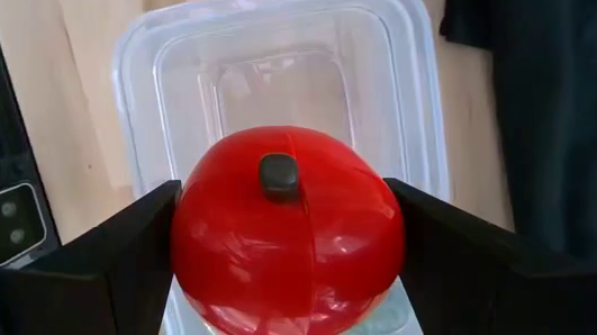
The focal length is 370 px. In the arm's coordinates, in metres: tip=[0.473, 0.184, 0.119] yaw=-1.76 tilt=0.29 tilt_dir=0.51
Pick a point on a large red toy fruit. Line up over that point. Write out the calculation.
Large red toy fruit: at (287, 232)
Spot straight below the gripper: (285, 195)
Offset right in the image: about 0.003 m
Offset up in the image: about 0.004 m
Image right, in the arm's axes = (cos(yaw), sin(yaw)) = (cos(-1.76), sin(-1.76)) = (-0.188, -0.982)
Image up, in the arm's axes = (-sin(yaw), cos(yaw)) = (0.982, -0.188)
Move = offset right * image right + offset up * image up = 0.003 * (-0.188, -0.982) + 0.004 * (0.982, -0.188) = (0.003, -0.004) m
New position = tip + move = (0.473, 0.184) + (0.003, -0.004) = (0.476, 0.180) m
Length of the move = sqrt(0.003^2 + (-0.004)^2) = 0.005 m
Lined up before moving (within 0.02 m)? 0.005 < 0.02, so yes
